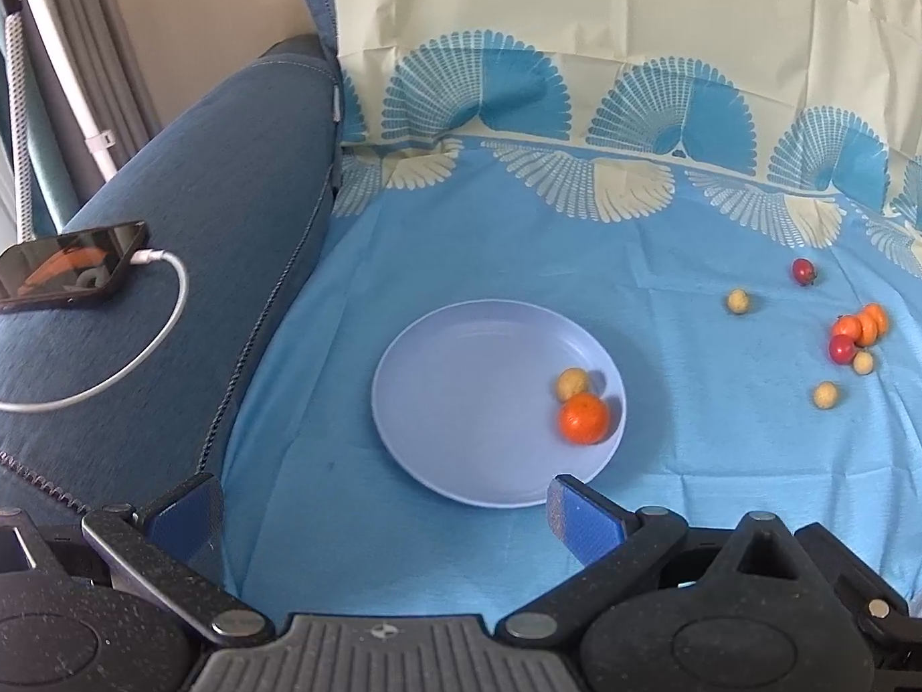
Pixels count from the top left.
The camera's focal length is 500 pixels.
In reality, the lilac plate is 0.194 meters wide.
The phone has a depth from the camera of 0.291 meters.
